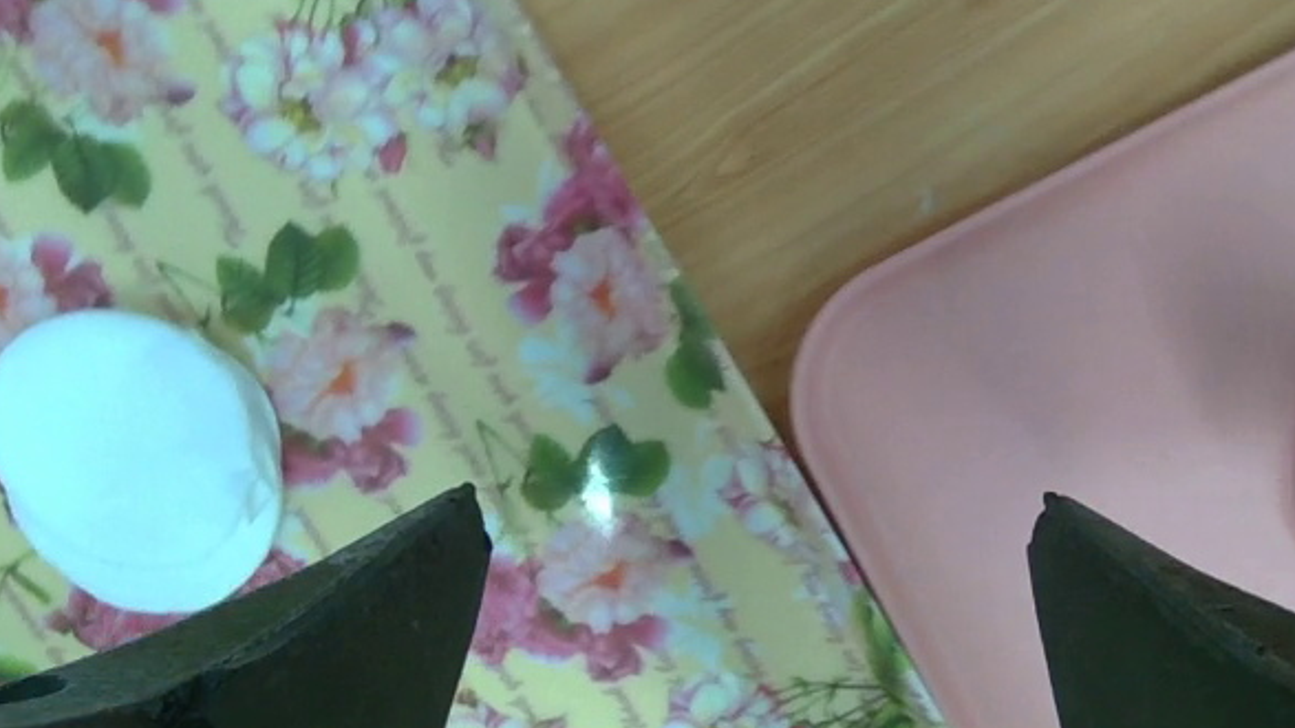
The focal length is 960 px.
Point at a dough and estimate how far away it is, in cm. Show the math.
Position in the image: (129, 418)
Edges: (131, 314), (131, 609)
Size in pixels = 609 - 314 = 295 px
Physical size ≈ 7.3 cm
Distance = focal length * physical size / size in pixels = 960 * 7.3 / 295 = 23.8 cm
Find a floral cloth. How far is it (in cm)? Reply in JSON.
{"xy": [201, 113], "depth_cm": 22.4}
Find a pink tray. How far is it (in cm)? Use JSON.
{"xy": [1084, 351], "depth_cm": 24.3}
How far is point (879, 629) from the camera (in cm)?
25.1
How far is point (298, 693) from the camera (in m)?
0.09
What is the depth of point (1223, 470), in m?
0.25
